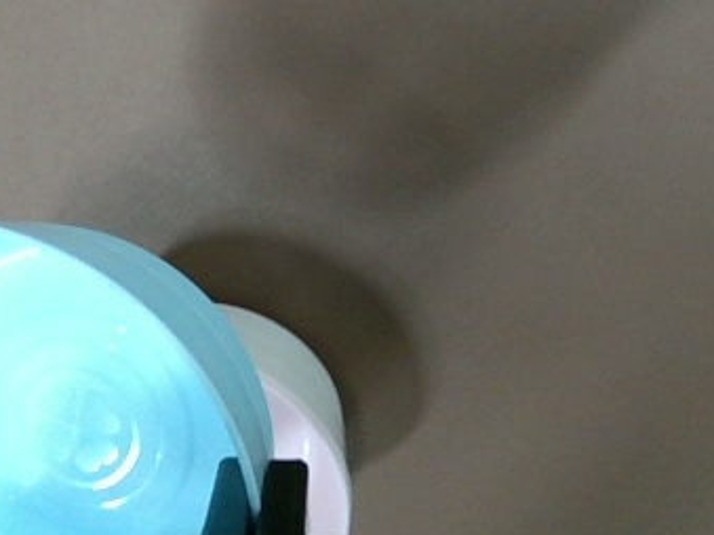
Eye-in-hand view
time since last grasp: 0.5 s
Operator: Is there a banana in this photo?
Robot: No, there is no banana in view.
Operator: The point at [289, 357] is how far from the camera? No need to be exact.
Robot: 29 centimeters
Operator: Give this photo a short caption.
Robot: A light blue round container overlaps a pale pink one on a plain brownish-grey surface.
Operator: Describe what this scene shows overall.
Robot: A glossy light blue round container, like a bowl or cup, sits at the lower left, partly covering a pale pinkish-white one. Both rest over a plain brownish-grey surface with soft dark shadows, and a small dark piece shows at the bottom edge.
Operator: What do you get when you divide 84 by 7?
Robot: Dividing 84 by 7 gives 12.
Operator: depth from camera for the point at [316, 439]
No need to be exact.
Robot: 26 centimeters
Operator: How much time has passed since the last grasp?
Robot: It has been 0.5 s since the last grasp.
